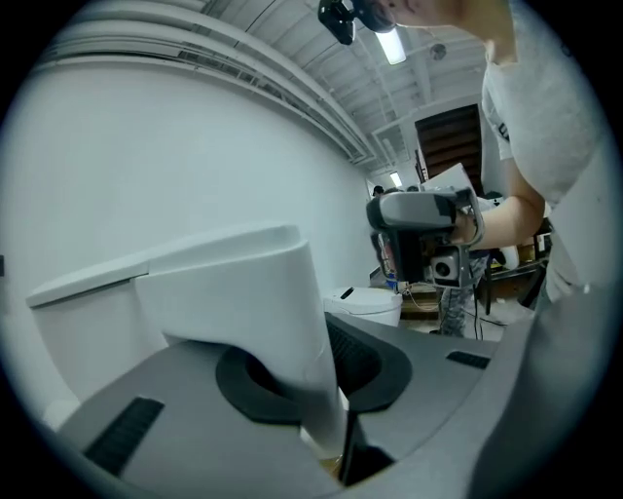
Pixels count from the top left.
the surface at (x=391, y=145) distance from viewpoint	2.3 meters
real distance the surface at (x=229, y=177) to the surface at (x=323, y=265)	1.1 meters
the surface at (x=426, y=311) distance from the surface at (x=281, y=169)	2.0 meters
